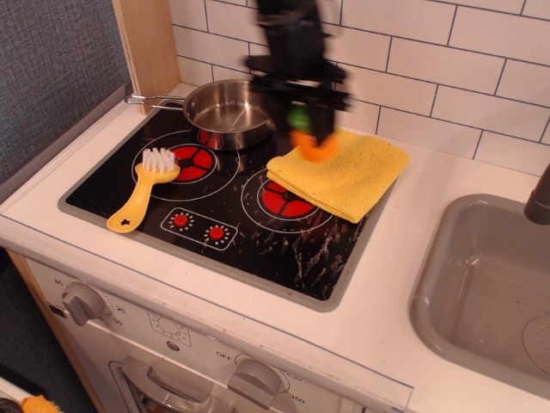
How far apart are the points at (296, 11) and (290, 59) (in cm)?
3.5
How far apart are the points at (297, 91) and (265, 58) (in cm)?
4.4
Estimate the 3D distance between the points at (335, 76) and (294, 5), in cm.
5.8
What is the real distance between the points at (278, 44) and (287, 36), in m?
0.013
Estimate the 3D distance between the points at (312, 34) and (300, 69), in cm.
2.8
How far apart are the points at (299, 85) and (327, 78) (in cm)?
4.5
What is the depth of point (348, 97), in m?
0.398
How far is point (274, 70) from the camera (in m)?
0.414
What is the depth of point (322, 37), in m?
0.411
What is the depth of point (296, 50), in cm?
39.3
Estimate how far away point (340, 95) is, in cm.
39.6
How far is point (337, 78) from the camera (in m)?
0.384
